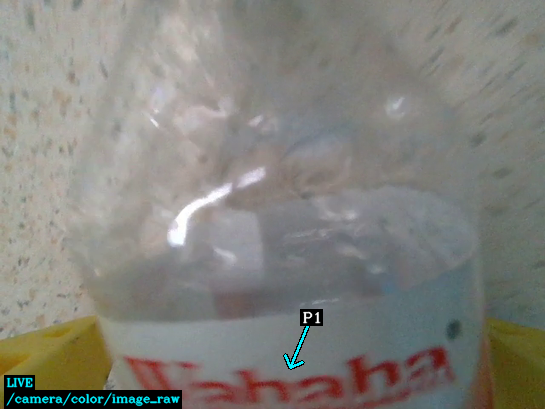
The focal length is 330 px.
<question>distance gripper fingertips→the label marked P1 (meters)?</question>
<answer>Approximately 0.040 meters</answer>
